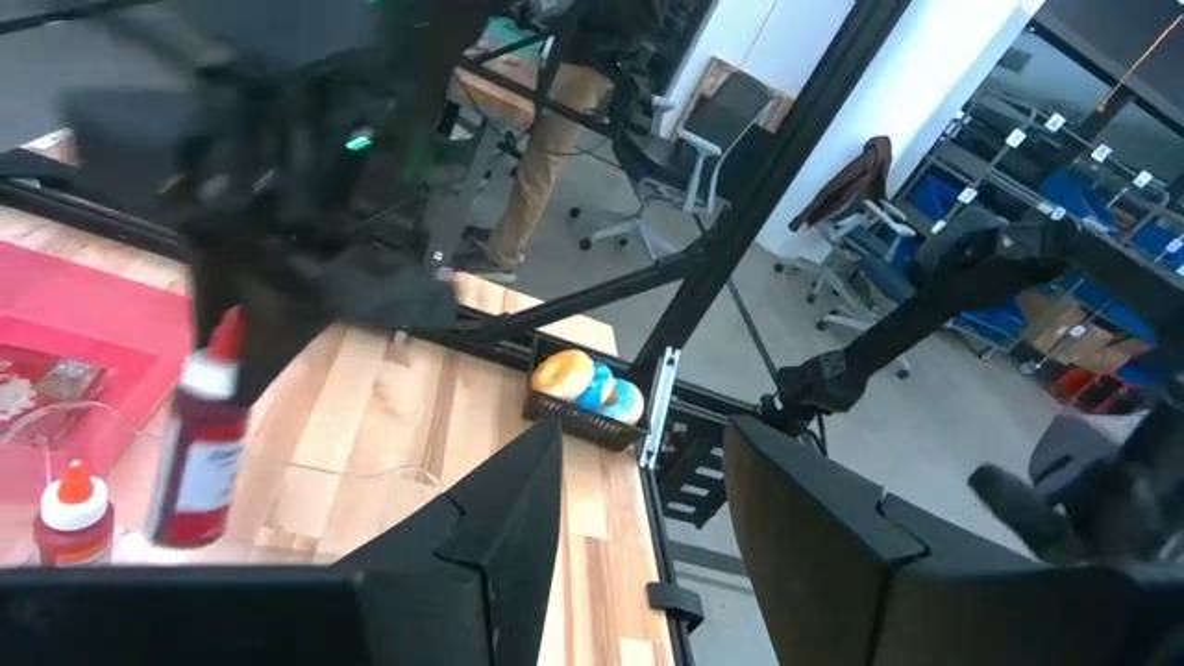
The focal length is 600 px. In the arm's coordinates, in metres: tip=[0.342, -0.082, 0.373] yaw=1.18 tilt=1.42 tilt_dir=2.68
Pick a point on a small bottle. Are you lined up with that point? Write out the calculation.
Small bottle: pixel (76, 518)
Going straight down, the gripper lands: below the image
Error right in the image: about -0.192 m
Error up in the image: about 0.146 m
Image right, in the arm's axes = (cos(yaw), sin(yaw)) = (cos(1.18), sin(1.18)) = (0.381, 0.925)
Image up, in the arm's axes = (-sin(yaw), cos(yaw)) = (-0.925, 0.381)
Move = error right * image right + error up * image up = -0.192 * (0.381, 0.925) + 0.146 * (-0.925, 0.381) = (-0.208, -0.122) m
Goal = tip + move = (0.342, -0.082) + (-0.208, -0.122) = (0.134, -0.204) m
Distance to move = sqrt((-0.208)^2 + (-0.122)^2) = 0.241 m
Lined up (within 0.02 m)? 0.241 >= 0.02, so no
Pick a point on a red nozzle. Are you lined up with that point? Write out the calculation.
Red nozzle: pixel (224, 350)
Going straight down, the gripper lands: below the image
Error right in the image: about -0.134 m
Error up in the image: about 0.148 m
Image right, in the arm's axes = (cos(yaw), sin(yaw)) = (cos(1.18), sin(1.18)) = (0.381, 0.925)
Image up, in the arm's axes = (-sin(yaw), cos(yaw)) = (-0.925, 0.381)
Move = error right * image right + error up * image up = -0.134 * (0.381, 0.925) + 0.148 * (-0.925, 0.381) = (-0.188, -0.068) m
Goal = tip + move = (0.342, -0.082) + (-0.188, -0.068) = (0.154, -0.150) m
Distance to move = sqrt((-0.188)^2 + (-0.068)^2) = 0.200 m
Lined up (within 0.02 m)? 0.200 >= 0.02, so no
